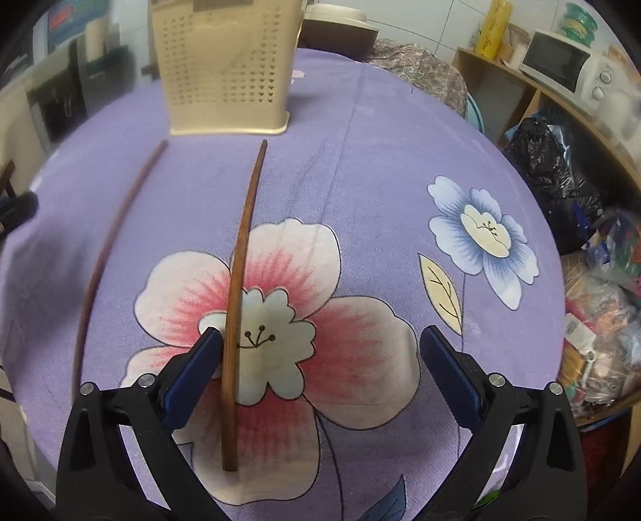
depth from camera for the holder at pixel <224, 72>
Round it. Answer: 16 cm
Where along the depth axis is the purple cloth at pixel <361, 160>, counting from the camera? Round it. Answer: 22 cm
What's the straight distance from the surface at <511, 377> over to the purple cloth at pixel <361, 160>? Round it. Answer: 22 cm
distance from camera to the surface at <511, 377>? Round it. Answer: 12 cm
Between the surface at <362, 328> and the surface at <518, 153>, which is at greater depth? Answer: the surface at <518, 153>
